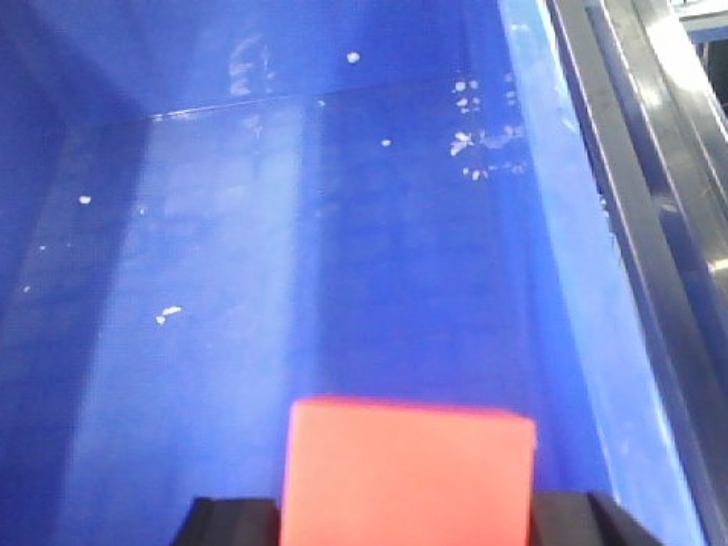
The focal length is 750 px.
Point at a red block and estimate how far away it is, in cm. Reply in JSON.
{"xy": [407, 528], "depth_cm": 10.6}
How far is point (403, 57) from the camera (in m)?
0.569
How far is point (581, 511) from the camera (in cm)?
10.5
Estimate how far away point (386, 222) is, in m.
0.493
